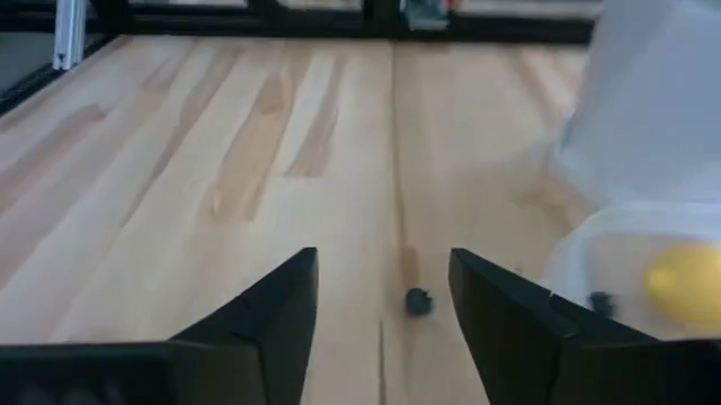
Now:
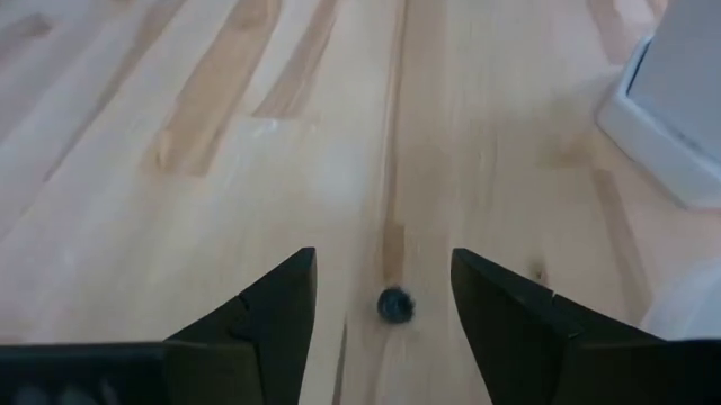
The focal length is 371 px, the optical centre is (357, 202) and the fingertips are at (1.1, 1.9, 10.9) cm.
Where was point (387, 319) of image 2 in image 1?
[413, 311]
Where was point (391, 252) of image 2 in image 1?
[407, 266]
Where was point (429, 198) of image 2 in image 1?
[431, 228]
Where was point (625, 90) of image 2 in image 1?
[560, 153]
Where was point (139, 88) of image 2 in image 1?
[187, 158]
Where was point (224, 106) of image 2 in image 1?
[260, 170]
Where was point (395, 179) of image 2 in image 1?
[403, 216]
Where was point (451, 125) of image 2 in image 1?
[439, 178]
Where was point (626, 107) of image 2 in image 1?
[562, 162]
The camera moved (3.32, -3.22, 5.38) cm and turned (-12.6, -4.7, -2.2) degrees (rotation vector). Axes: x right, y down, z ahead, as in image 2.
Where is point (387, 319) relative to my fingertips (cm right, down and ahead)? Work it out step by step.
Same point in image 1: (413, 311)
Lens distortion: small
With the camera's turn undone = (413, 311) rotated by (12.6, 4.7, 2.2) degrees = (439, 230)
Parallax in y = 230 − 319 = -89 px
Pixels from centre = 230 − 202 = 28 px
Depth = (focal length × move down − pixels from centre × move ahead) / parallax = (371 × (-3.22) − 28 × 5.38) / (-89) = (-1194.62 − 150.64) / (-89) = -1345.26 / (-89) = 15.1 cm
Right of the camera = (x − centre x) × depth / focal length = (387 − 357) × 15.1 / 371 = 1.2 cm
Down from the camera = (y − centre y) × depth / focal length = (319 − 202) × 15.1 / 371 = 4.8 cm
From the fingertips = (right, down, depth) − fingertips = (1.2, 4.8, 15.1) − (1.1, 1.9, 10.9) = (0.1, 2.9, 4.2) cm
Would closing now pinch that exact spot? no
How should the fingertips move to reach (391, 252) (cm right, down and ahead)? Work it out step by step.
Same point in image 1: (407, 266)
Lens distortion: small
With the camera's turn undone = (407, 266) rotated by (12.6, 4.7, 2.2) degrees = (437, 187)
Parallax in y = 187 − 252 = -65 px
Pixels from centre = 187 − 202 = -15 px
Depth = (focal length × move down − pixels from centre × move ahead) / parallax = (371 × (-3.22) − (-15) × 5.38) / (-65) = (-1194.62 − (-80.7)) / (-65) = -1113.92 / (-65) = 17.1 cm
Right of the camera = (x − centre x) × depth / focal length = (391 − 357) × 17.1 / 371 = 1.6 cm
Down from the camera = (y − centre y) × depth / focal length = (252 − 202) × 17.1 / 371 = 2.3 cm
From the fingertips = (right, down, depth) − fingertips = (1.6, 2.3, 17.1) − (1.1, 1.9, 10.9) = (0.5, 0.4, 6.2) cm
Would closing now pinch that exact spot? no
